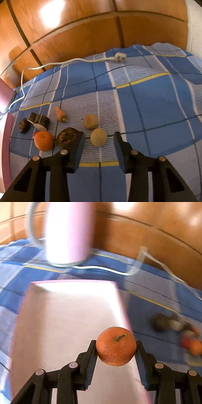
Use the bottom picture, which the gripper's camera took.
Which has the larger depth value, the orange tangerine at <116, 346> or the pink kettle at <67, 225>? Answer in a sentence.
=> The pink kettle is further.
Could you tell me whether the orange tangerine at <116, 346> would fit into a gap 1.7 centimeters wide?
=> nope
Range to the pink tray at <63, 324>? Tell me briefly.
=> Estimated at 18.7 centimeters.
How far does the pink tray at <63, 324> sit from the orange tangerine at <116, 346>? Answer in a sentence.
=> I get 12.8 centimeters.
